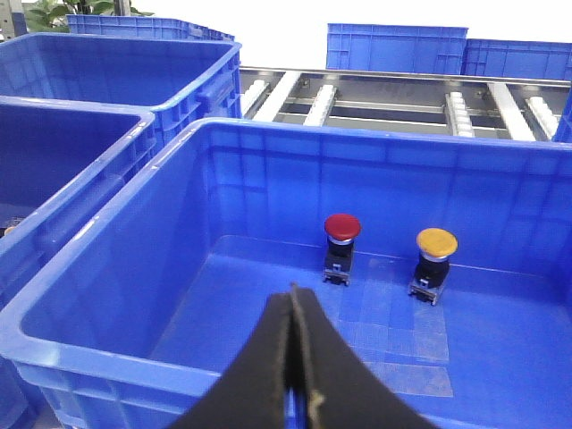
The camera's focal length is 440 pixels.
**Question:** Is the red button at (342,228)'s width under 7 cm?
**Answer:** yes

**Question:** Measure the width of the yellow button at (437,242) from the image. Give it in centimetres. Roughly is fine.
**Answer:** 4 cm

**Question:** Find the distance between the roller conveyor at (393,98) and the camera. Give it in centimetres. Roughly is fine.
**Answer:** 114 cm

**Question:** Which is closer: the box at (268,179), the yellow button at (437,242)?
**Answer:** the yellow button

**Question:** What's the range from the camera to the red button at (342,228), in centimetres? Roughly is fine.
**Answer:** 44 cm

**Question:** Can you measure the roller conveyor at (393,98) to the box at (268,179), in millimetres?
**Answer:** 752 mm

